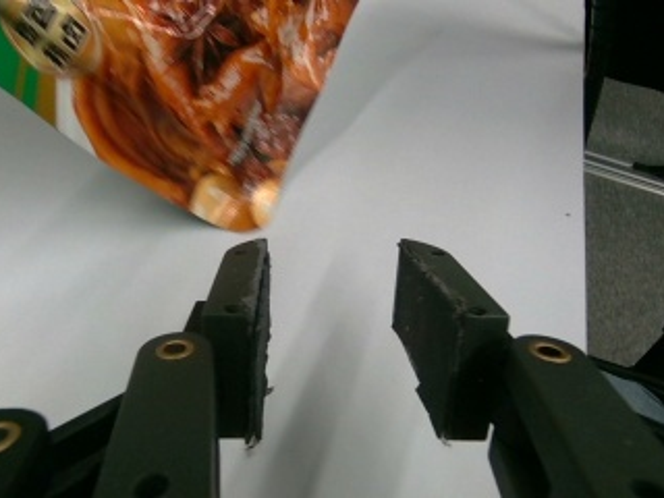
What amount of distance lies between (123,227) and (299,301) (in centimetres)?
7.0

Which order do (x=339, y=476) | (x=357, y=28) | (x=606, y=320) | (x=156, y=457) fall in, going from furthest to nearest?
1. (x=606, y=320)
2. (x=357, y=28)
3. (x=339, y=476)
4. (x=156, y=457)

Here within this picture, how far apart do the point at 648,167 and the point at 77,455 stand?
1.45 meters

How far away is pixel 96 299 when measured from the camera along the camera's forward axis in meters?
0.14

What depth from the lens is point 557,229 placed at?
187 mm

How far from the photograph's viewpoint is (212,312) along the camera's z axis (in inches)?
2.78

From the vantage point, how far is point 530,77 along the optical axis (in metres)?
0.25

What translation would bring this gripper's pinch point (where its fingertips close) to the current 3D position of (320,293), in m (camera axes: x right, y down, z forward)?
(-0.005, 0.009, 0.040)

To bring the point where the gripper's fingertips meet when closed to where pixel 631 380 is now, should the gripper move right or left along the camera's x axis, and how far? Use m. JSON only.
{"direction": "right", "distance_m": 0.047}

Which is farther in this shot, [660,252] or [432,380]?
[660,252]

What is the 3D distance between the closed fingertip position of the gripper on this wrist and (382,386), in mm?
45

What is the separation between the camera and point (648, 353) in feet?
1.39

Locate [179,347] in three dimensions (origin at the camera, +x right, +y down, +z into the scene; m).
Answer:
(-0.023, 0.015, 0.067)

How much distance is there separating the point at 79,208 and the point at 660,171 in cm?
140.8

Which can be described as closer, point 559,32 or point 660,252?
point 559,32

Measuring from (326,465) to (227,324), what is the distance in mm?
71

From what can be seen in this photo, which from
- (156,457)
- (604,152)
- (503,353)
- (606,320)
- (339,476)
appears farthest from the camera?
(604,152)

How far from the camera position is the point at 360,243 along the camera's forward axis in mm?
168

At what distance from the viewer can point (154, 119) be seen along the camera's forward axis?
13.1 cm

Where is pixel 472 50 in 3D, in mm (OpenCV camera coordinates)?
(79, -113, 262)

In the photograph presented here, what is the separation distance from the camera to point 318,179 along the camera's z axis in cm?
18.5

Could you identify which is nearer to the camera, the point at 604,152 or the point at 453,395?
the point at 453,395

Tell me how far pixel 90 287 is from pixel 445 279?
0.12m

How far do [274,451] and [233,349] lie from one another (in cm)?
6.4

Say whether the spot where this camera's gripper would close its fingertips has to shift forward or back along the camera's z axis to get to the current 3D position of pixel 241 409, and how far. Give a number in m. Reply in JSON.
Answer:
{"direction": "back", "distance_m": 0.039}

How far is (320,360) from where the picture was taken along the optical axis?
0.14 m

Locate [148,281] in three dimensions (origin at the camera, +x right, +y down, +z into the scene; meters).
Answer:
(-0.062, 0.011, 0.147)
